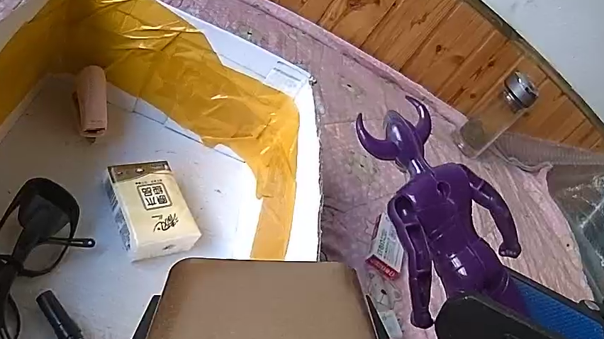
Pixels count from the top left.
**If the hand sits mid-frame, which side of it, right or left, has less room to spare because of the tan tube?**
left

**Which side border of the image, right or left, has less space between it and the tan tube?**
left

